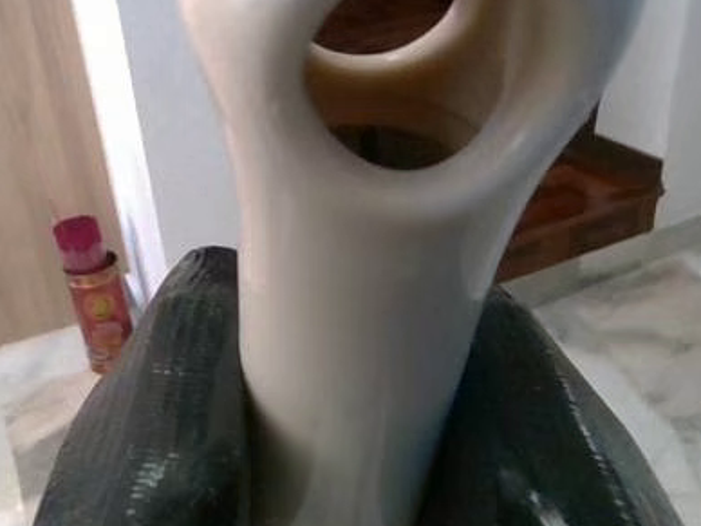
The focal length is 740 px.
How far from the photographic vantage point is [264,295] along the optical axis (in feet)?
0.195

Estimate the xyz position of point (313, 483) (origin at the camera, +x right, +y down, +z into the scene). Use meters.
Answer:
(-0.004, 0.021, 0.070)

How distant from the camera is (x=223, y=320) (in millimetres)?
68

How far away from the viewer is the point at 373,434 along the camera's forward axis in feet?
0.214

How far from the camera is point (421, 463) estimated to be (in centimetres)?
7.1

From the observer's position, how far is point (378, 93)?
6.5cm

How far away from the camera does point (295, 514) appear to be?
74 millimetres

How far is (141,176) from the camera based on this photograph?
1010 mm

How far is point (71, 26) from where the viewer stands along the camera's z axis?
1.199 metres

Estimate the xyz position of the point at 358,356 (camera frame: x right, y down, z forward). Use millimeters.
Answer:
(1, 7, 60)

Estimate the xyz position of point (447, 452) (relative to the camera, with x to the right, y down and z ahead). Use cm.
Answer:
(0.9, 1.8, 7.2)

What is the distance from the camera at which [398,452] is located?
0.068 m
